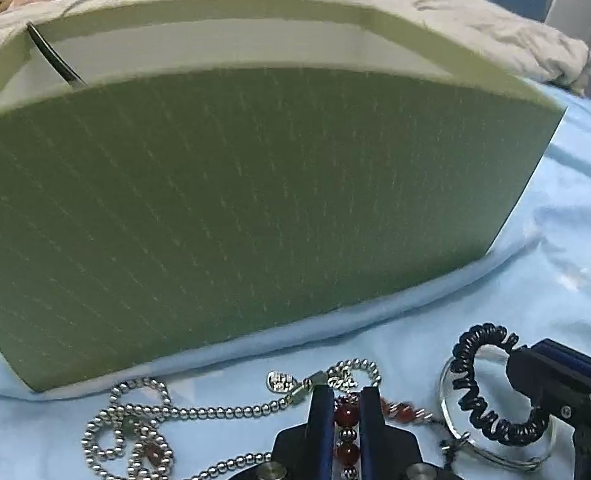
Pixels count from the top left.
point (55,412) z-depth: 0.116 metres.
camera proximity point (525,14) vs point (372,136): Point (372,136).
range to point (467,353): 0.130 metres.
range to point (188,342): 0.140 metres.
point (447,426) depth from viewpoint: 0.129 metres.
point (271,124) z distance from camera: 0.102 metres.
Euclidean point (447,426)–point (525,14): 1.901 metres.
